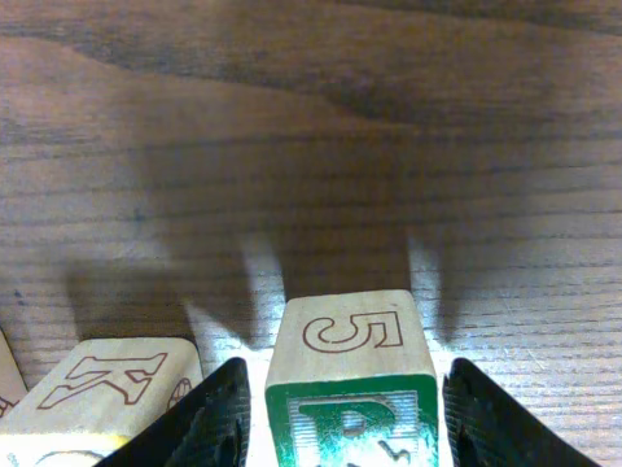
The camera sees the point at (187,244) at a depth of 9.8 cm.
The distance separating the point at (293,208) and the point at (187,244) is roughly 2.6 cm.
In camera coordinates, the point at (209,188) has a depth of 9.3 cm.
